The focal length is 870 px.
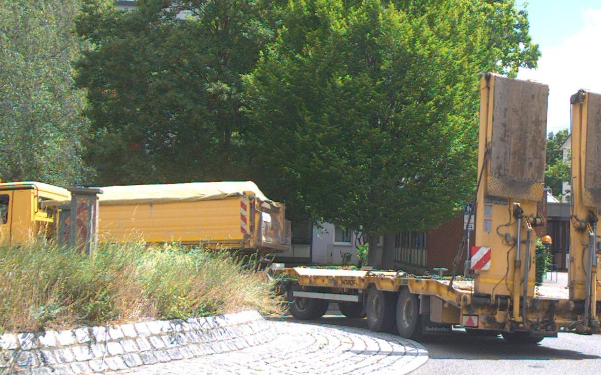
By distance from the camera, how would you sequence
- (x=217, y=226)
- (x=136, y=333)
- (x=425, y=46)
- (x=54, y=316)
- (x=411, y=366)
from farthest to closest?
(x=425, y=46)
(x=217, y=226)
(x=411, y=366)
(x=136, y=333)
(x=54, y=316)

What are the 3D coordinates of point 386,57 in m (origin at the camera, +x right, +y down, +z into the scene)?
(2.28, -3.32, 23.15)

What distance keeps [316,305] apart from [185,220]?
3.94 metres

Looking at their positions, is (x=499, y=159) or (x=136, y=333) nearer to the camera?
(x=136, y=333)

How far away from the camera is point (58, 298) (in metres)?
8.40

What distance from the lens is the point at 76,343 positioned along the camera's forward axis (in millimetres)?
8119

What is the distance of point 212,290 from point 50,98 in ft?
78.9

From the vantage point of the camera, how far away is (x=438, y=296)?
38.4 ft

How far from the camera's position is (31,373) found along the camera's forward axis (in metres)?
7.62

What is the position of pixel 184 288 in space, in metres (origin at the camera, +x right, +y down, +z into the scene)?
(-1.25, 1.05, 9.55)

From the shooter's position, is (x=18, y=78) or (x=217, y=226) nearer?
(x=217, y=226)

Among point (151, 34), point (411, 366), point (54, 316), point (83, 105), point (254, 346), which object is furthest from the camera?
point (83, 105)

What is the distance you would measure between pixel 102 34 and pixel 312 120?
9675 mm

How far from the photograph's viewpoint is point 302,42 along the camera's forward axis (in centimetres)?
2457

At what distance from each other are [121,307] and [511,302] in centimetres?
497

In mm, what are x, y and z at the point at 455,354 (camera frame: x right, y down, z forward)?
(2003, 2071, 11070)

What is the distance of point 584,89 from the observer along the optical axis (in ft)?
38.1

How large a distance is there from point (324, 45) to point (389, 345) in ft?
44.0

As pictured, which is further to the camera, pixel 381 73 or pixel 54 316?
pixel 381 73

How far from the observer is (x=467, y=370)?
31.6 feet

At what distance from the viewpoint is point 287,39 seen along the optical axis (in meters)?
25.5

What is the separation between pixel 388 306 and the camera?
14.1m

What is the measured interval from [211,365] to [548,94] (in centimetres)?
559
